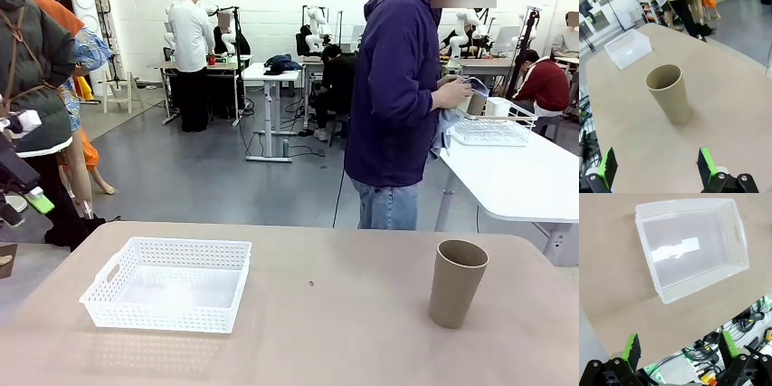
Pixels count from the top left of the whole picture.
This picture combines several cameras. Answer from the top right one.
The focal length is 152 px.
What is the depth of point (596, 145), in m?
0.65
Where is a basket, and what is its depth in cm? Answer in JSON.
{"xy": [617, 60], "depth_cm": 67.8}
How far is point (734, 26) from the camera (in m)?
2.11
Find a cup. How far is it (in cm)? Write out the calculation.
Pixel: (669, 93)
Edge pixels: (654, 98), (686, 91)
Span in the image = sqrt((686 - 654)^2 + (98 - 91)^2) = 33 px
True span: about 7.5 cm
Distance = focal length * true span / span in the image = 152 * 7.5 / 33 = 34.5 cm
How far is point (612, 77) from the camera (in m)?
0.70
